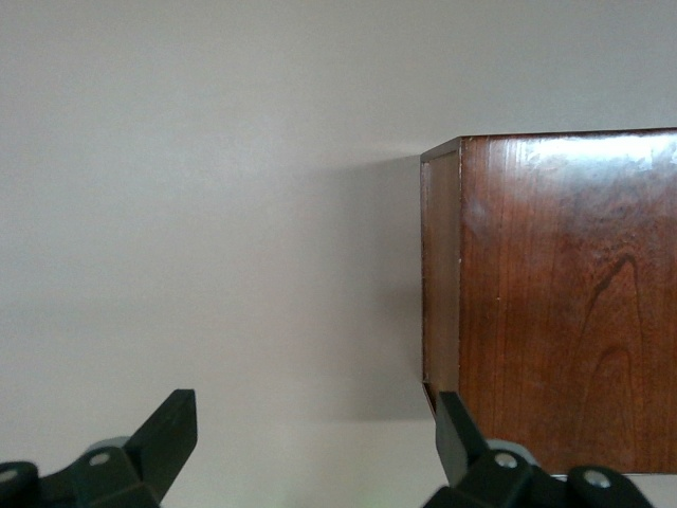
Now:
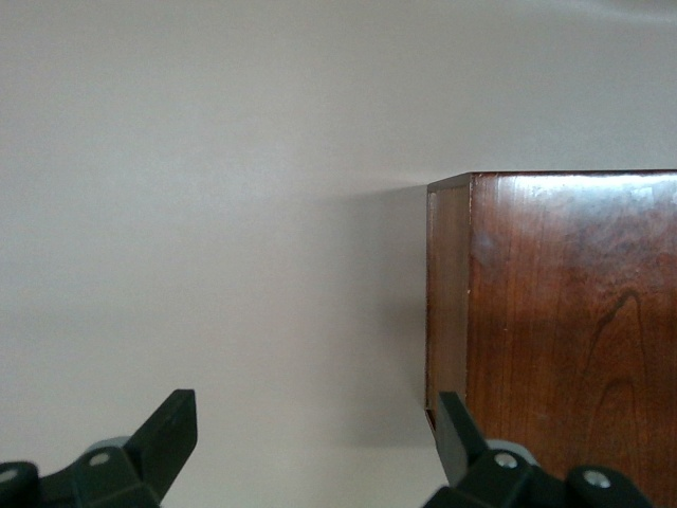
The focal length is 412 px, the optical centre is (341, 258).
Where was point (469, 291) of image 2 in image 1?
[460, 260]
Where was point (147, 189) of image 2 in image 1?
[135, 168]
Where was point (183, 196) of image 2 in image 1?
[172, 173]
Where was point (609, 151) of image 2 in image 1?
[609, 115]
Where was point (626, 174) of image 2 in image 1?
[624, 134]
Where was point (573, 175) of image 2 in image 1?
[568, 136]
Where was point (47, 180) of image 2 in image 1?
[32, 161]
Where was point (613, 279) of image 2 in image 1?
[609, 245]
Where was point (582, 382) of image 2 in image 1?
[577, 350]
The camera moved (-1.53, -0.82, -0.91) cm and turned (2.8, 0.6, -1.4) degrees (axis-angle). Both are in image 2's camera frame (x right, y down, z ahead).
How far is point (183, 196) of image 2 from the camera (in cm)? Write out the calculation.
Match in image 1: (172, 173)
Lens distortion: small
Corrected for the turn = (172, 173) rotated by (-2.8, -0.6, 1.4) degrees = (170, 189)
Shift in x = 170 - 183 = -13 px
Pixels from centre = 170 - 341 = -171 px
Depth = (focal length * move right - pixels from centre * move ahead) / shift = (412 * (-1.53) - (-171) * (-0.91)) / (-13) = (-630.36 - 155.61) / (-13) = -785.97 / (-13) = 60.5 cm
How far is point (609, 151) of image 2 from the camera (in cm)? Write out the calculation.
Match in image 1: (609, 115)
Lens distortion: small
Corrected for the turn = (609, 115) rotated by (-2.8, -0.6, 1.4) degrees = (602, 144)
Shift in x = 602 - 609 = -7 px, too small to triangulate
Depth by eye ~ 58.3 cm
